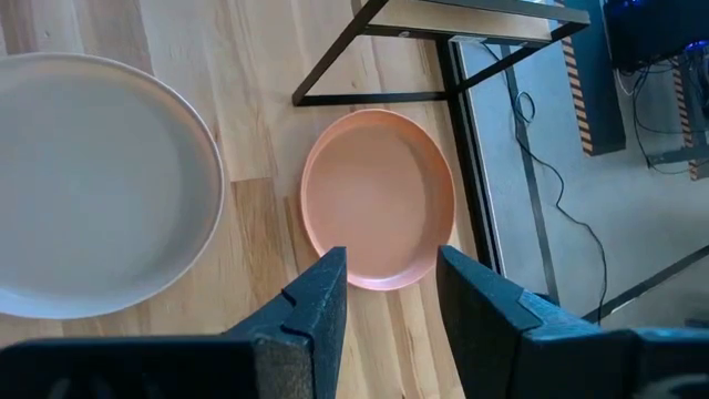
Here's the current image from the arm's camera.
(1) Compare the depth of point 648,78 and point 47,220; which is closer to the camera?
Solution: Point 47,220.
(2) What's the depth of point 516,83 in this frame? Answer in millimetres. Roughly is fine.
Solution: ~1891mm.
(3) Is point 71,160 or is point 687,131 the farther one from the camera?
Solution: Point 687,131.
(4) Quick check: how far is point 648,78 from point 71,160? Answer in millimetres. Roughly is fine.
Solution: ~3406mm.
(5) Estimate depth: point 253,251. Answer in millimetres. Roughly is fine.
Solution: ~322mm.
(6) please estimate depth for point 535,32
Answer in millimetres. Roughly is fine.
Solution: ~303mm.
